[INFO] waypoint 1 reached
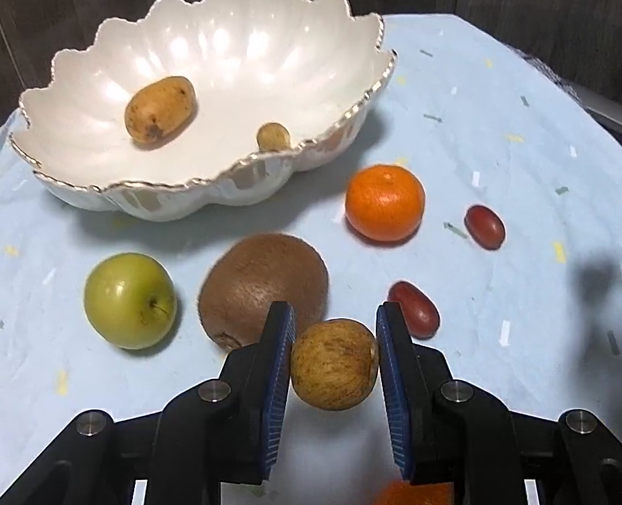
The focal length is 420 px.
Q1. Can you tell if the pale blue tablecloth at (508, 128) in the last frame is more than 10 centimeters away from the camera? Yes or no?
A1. yes

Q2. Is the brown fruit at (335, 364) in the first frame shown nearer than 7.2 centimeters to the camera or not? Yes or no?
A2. no

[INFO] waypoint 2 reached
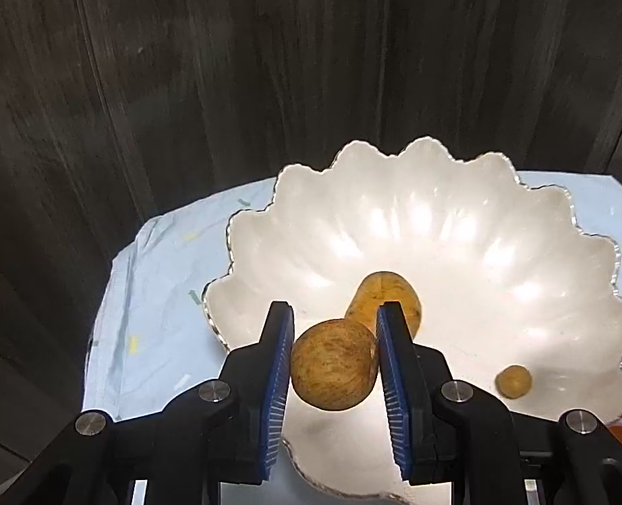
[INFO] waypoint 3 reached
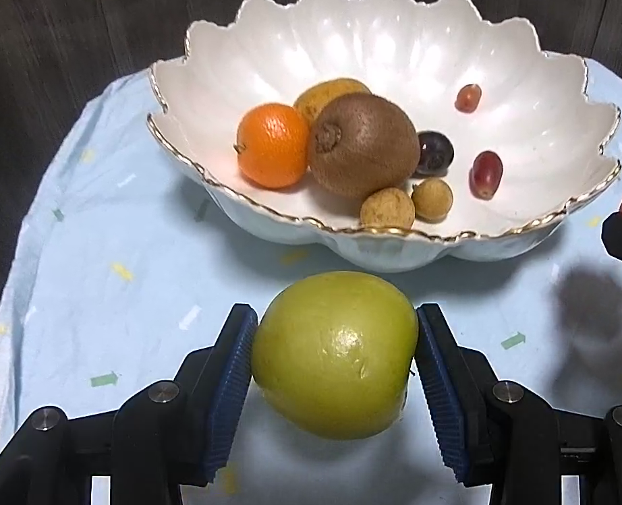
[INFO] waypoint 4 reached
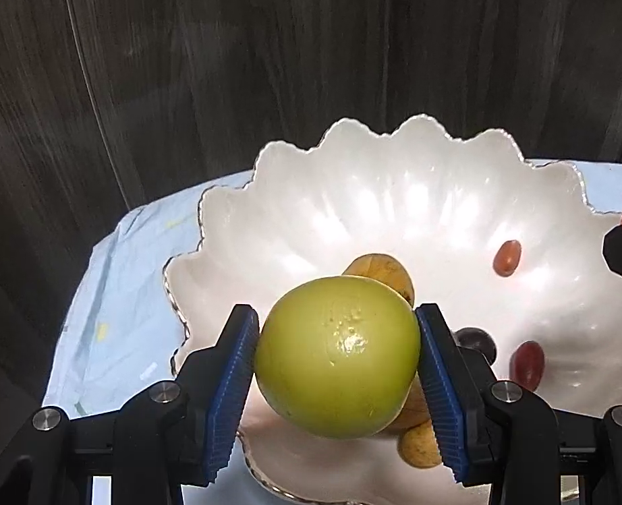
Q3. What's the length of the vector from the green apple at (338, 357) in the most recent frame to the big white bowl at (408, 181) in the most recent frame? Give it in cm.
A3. 23.8

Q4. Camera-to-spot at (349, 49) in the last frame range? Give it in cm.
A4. 53.1

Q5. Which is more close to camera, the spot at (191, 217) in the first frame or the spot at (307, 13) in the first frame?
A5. spot at (191, 217) in the first frame

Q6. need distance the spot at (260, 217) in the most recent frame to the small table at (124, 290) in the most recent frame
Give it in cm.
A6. 11.5

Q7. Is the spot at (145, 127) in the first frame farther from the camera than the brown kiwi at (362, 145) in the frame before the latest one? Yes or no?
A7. yes

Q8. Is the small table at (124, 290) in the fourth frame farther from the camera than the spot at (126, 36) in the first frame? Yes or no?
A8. no

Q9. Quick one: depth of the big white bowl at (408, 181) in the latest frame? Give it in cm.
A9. 30.8

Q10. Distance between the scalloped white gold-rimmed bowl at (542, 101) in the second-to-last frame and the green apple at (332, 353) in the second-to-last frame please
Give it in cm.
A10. 25.6

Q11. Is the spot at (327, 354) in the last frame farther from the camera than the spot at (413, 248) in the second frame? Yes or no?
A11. no

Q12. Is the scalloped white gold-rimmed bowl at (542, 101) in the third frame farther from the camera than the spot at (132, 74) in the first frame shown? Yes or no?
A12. no

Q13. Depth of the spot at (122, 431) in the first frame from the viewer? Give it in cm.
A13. 7.2

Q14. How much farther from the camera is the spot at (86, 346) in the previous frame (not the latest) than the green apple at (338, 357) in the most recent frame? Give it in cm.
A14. 8.4

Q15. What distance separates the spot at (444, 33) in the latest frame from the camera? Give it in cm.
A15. 48.9

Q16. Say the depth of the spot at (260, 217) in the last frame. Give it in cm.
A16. 27.1

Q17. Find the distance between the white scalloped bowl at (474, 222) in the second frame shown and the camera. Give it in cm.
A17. 32.9

